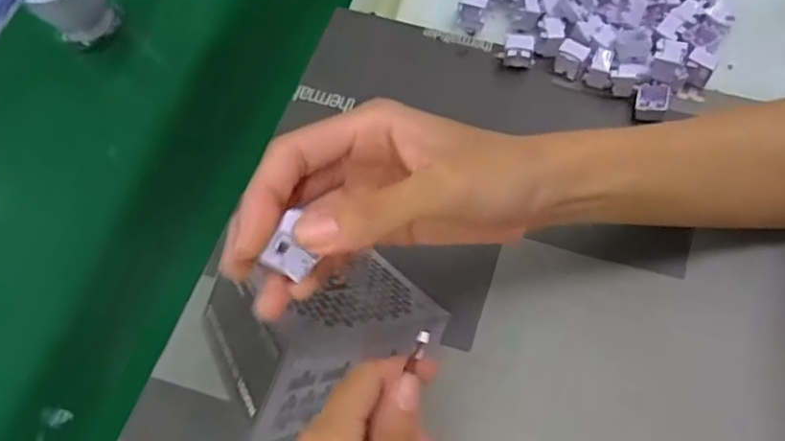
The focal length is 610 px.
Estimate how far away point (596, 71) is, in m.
0.408
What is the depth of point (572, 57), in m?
0.413
